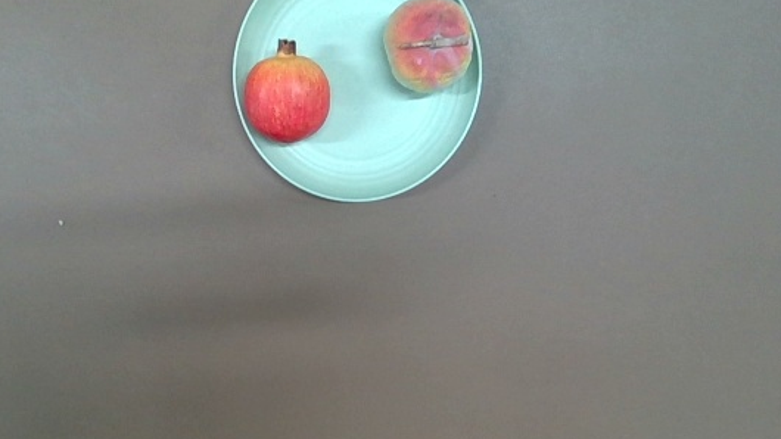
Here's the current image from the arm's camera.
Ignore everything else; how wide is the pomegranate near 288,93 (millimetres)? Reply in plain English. The width of the pomegranate near 288,93 is 77 millimetres.
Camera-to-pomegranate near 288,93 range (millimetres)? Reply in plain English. Seen from the camera, the pomegranate near 288,93 lies at a depth of 481 millimetres.
